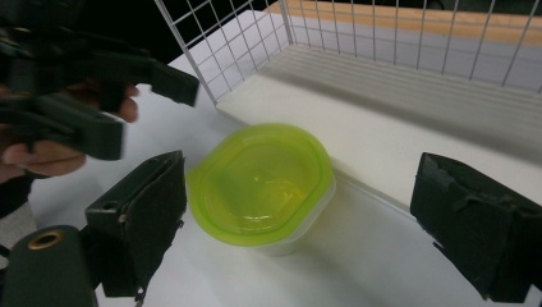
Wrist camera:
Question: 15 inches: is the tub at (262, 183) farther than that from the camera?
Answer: No.

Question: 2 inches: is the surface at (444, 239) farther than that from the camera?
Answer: Yes.

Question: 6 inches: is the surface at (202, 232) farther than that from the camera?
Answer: Yes.

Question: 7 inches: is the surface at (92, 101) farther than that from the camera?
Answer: Yes.

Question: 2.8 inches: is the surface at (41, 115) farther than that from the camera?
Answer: Yes.

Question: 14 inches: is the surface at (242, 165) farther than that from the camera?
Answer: No.

